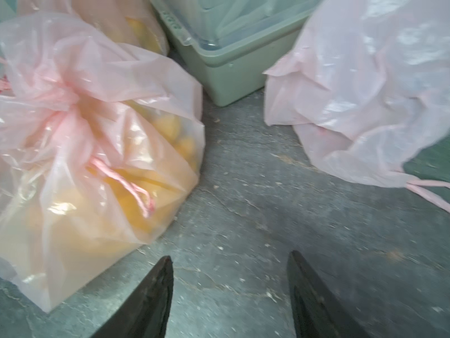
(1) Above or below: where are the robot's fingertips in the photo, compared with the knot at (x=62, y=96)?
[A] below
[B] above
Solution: [A]
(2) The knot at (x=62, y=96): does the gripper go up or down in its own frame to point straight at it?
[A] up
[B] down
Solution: [A]
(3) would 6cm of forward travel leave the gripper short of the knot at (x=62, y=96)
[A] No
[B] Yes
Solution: [B]
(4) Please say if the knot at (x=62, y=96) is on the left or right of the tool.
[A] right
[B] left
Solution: [B]
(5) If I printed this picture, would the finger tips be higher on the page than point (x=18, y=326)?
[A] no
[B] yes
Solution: [B]
